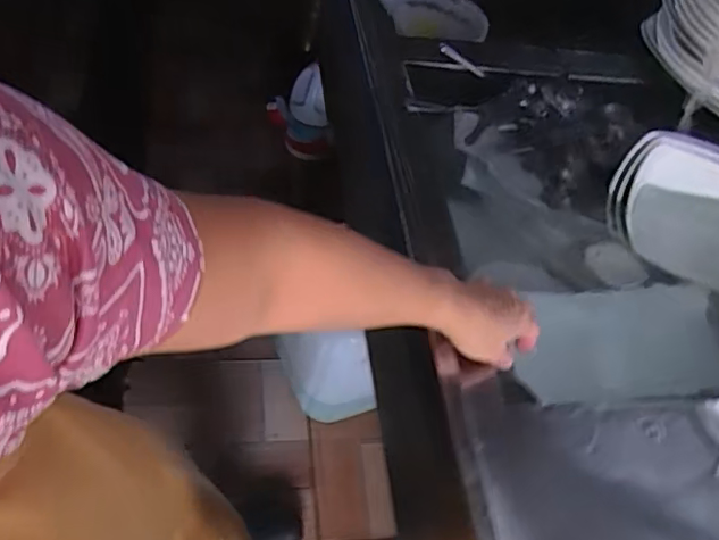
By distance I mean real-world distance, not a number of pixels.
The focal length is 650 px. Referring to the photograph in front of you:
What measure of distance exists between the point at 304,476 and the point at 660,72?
0.95m

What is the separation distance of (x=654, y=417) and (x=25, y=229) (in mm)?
599

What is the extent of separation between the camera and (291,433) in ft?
4.48

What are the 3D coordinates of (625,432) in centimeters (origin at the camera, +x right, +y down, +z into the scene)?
(23.8, 14.5, 61.4)

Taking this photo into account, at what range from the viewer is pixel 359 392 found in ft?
4.11

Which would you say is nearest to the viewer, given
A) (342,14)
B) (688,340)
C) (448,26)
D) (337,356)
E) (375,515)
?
(688,340)

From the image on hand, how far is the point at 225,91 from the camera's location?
1940 mm

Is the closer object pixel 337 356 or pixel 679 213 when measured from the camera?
pixel 679 213

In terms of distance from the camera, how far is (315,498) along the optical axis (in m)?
1.30

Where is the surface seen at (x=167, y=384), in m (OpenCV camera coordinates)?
(-0.418, 0.248, 1.399)

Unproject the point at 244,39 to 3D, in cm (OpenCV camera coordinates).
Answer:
(-32.0, -64.1, 176.4)

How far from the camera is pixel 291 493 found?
1303 mm

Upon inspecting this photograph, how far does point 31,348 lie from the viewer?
0.18 m

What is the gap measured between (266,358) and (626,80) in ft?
2.98

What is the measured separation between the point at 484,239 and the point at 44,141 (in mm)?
716

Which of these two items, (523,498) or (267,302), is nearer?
(267,302)

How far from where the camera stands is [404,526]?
129.1 cm

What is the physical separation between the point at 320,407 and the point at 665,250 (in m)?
0.74

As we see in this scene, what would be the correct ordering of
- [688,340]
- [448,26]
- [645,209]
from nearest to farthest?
[688,340], [645,209], [448,26]

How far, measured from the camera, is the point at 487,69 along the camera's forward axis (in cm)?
89.7

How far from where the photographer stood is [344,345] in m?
1.15

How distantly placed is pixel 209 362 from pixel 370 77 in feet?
2.62

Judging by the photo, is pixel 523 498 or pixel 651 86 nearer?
pixel 523 498
